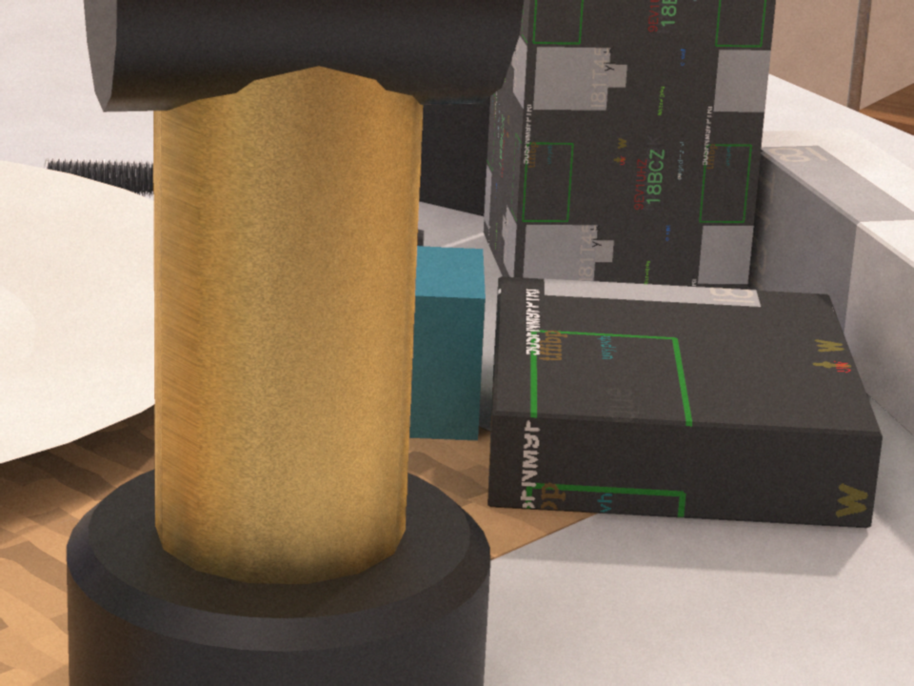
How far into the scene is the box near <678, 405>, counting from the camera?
489mm
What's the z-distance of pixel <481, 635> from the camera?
393mm
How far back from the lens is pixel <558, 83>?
597mm
